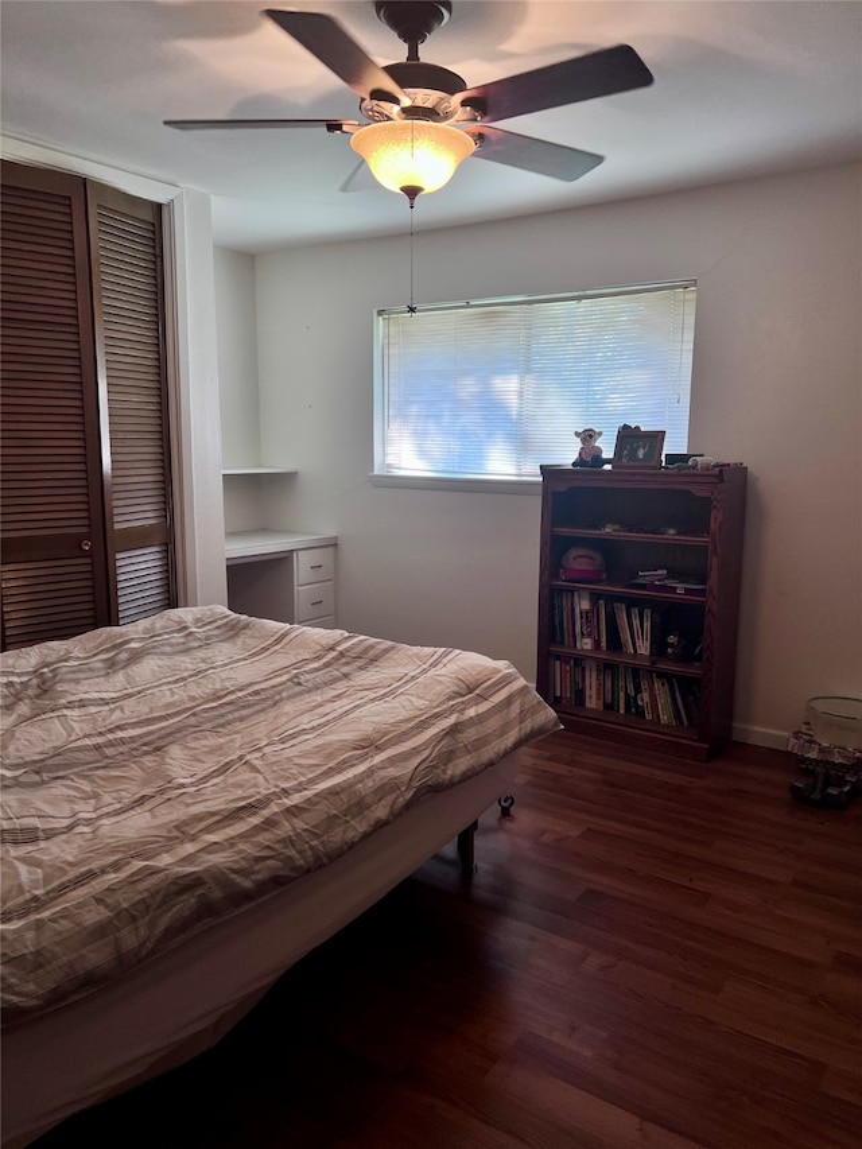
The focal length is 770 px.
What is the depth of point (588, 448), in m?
3.509
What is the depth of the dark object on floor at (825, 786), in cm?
291.2
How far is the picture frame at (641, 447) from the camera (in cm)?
335.9
